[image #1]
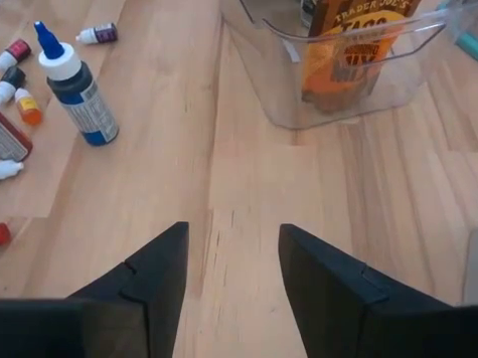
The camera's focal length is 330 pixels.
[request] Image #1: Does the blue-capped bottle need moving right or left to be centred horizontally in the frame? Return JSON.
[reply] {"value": "right"}
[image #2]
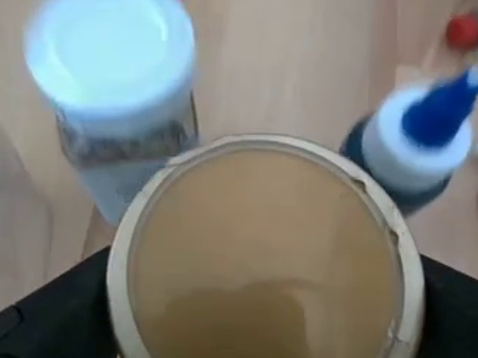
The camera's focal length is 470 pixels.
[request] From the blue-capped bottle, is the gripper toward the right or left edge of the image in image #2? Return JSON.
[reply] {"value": "left"}
